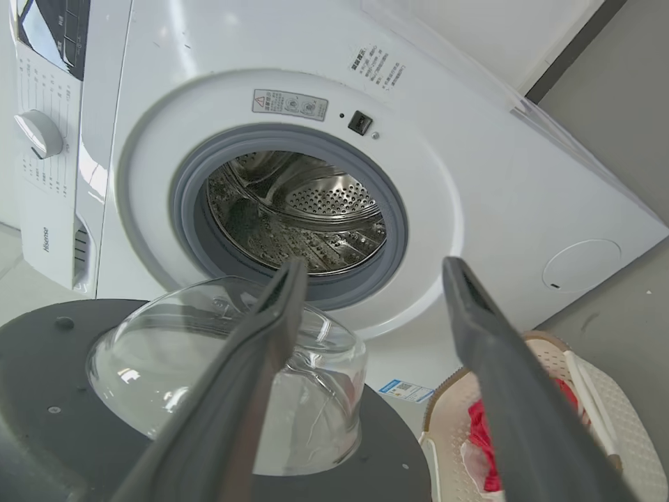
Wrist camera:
Which would the camera see as farther away: the washing machine at (496, 160) or point (536, 41)?
point (536, 41)
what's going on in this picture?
a gripper is in front of a white front-loading washing machine with its door open, and there's a beige basket with something red in it off to the side.
How much distance lies between point (40, 421) and the warning label at (290, 105), point to point in cm?
roughly 35.1 cm
How far does the camera sit from point (238, 226) in cm?
roughly 74.4 cm
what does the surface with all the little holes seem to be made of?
shiny metal, likely stainless steel
what depth is the warning label at (290, 105) at
I need it in cm.
roughly 39.5 cm
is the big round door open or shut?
it's open.
